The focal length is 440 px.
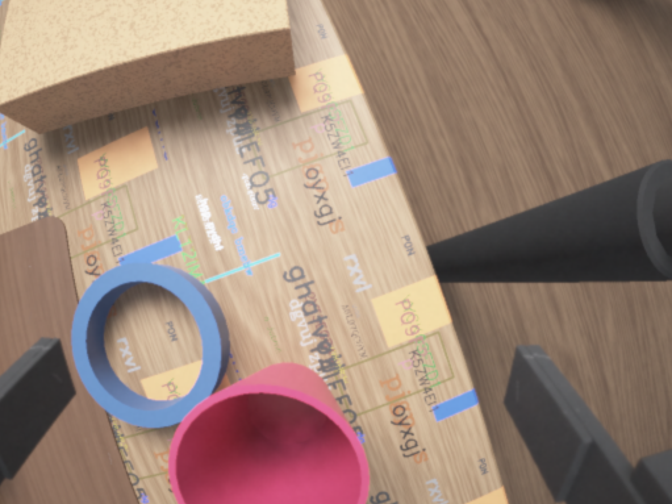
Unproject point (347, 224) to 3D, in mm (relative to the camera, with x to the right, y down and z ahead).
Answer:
(7, -17, 261)

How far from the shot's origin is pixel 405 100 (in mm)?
1135

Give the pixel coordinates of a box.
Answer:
(138, 25)

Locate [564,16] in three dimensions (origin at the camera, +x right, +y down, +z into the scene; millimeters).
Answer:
(768, -791, 1177)

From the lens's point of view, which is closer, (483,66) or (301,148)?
(301,148)

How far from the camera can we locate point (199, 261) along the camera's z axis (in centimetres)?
25.7

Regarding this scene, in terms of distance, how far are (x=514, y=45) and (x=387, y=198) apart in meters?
1.198

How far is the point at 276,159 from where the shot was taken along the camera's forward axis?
0.862 ft

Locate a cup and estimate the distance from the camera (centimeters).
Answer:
(270,466), 21.7 centimeters

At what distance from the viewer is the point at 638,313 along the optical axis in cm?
111.4

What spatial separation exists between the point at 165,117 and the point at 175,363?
0.159 meters

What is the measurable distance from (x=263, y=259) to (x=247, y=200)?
37 mm

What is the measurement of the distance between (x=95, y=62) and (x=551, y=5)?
1483 millimetres

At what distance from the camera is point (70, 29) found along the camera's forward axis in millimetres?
206

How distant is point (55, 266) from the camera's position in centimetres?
25.2

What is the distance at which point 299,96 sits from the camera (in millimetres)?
266

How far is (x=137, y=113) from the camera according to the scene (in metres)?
0.262
